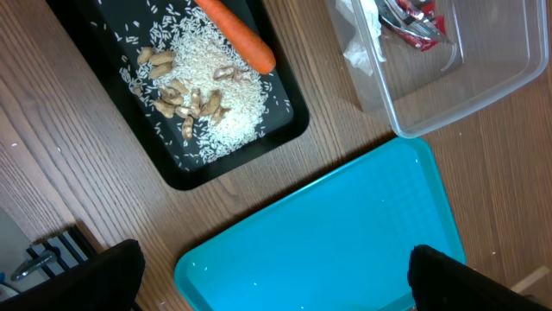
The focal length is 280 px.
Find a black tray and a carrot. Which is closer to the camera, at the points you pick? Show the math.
Black tray: pixel (186, 173), depth ~ 36.0 cm
Carrot: pixel (254, 50), depth ~ 31.1 cm
Comparison: 31.1 < 36.0
Closer: carrot
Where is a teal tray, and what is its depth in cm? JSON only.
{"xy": [315, 255], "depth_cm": 43.2}
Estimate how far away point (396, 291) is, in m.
0.483
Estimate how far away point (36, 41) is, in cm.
29.3
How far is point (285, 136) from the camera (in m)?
0.360
